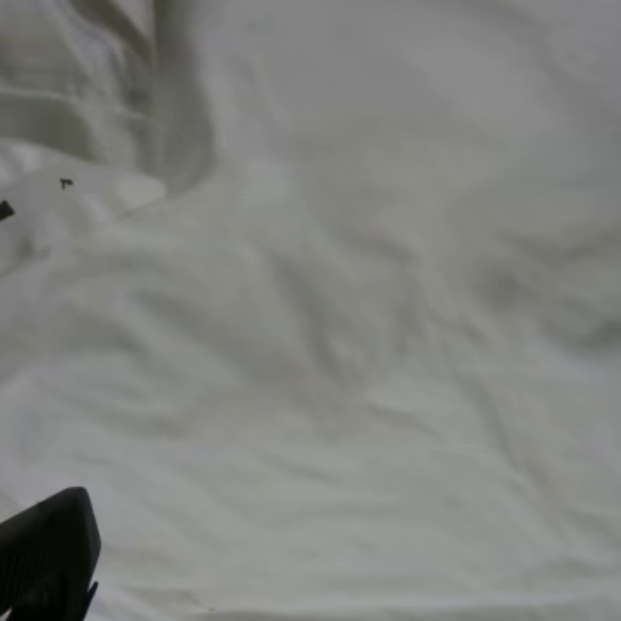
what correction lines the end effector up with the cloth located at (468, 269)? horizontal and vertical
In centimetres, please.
right: 2.5cm, up: 1.5cm
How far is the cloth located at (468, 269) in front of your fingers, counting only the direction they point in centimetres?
8.0cm
